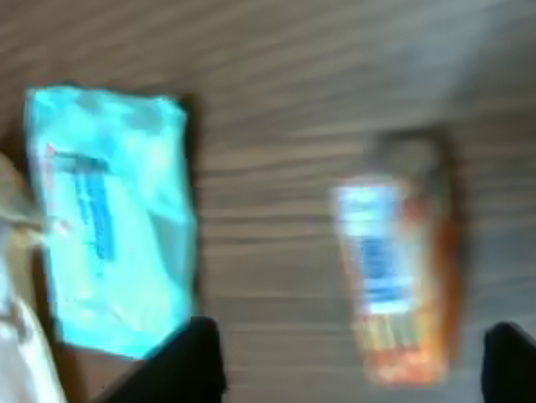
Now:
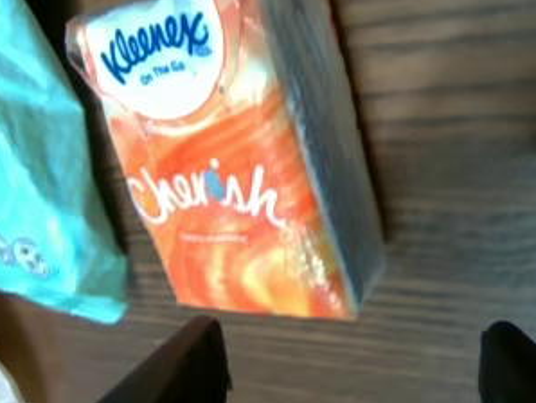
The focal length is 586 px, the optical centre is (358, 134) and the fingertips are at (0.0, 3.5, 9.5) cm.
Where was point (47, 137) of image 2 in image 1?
[175, 240]
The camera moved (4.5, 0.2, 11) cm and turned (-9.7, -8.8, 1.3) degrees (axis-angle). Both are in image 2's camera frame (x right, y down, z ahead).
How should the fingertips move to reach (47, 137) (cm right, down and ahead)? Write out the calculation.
Same point in image 1: (175, 240)
Lens distortion: small
With the camera's turn undone = (175, 240) rotated by (9.7, 8.8, -1.3) degrees = (273, 141)
Parallax in x = 273 - 47 = 226 px
Pixels from centre = 273 - 358 = -85 px
Depth = (focal length * move right - pixels from centre * move ahead) / parallax = (586 * 4.5 - (-85) * 11) / 226 = (2637 - (-935)) / 226 = 3572 / 226 = 15.8 cm
Right of the camera = (x - centre x) * depth / focal length = (47 - 358) * 15.8 / 586 = -8.4 cm
Down from the camera = (y - centre y) * depth / focal length = (137 - 134) * 15.8 / 586 = 0.1 cm
From the fingertips = (right, down, depth) - fingertips = (-8.4, 0.1, 15.8) - (0.0, 3.5, 9.5) = (-8.4, -3.4, 6.3) cm
Is that point where the fingertips would close? no
